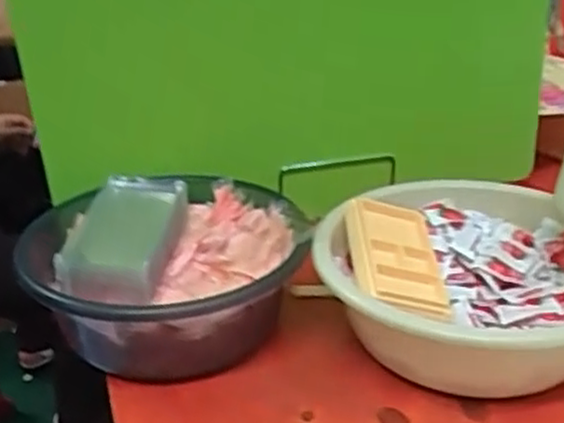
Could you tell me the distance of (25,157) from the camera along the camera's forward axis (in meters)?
1.497

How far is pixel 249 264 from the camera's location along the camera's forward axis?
698 mm

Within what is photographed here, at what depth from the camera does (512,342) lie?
541mm

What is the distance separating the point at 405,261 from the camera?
667 mm

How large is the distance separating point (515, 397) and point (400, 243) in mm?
166

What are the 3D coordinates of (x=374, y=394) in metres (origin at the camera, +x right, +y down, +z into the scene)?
(0.079, 0.157, 0.632)

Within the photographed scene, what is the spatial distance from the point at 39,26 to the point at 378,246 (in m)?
0.364

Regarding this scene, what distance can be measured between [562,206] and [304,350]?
28.0 cm

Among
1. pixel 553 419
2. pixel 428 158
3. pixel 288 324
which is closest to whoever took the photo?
pixel 553 419

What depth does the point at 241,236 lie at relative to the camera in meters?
0.733

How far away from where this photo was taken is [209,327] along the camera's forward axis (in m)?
0.606

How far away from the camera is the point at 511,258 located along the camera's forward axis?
2.317 ft

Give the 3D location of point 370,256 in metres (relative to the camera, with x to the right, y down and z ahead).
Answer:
(0.081, 0.041, 0.672)

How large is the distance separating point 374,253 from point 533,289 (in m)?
0.152

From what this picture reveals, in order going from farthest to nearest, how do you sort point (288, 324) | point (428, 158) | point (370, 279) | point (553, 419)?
point (428, 158) → point (288, 324) → point (370, 279) → point (553, 419)

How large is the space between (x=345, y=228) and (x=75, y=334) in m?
0.268

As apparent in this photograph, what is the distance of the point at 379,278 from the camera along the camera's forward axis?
64.9cm

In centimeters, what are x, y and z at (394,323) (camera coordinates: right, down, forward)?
(8.8, 8.8, 57.4)

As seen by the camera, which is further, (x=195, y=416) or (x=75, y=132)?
(x=75, y=132)

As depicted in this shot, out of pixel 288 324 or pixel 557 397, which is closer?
pixel 557 397

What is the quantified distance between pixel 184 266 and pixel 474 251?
278mm

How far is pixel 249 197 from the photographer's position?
79.1cm

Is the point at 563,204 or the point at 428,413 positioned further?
the point at 563,204
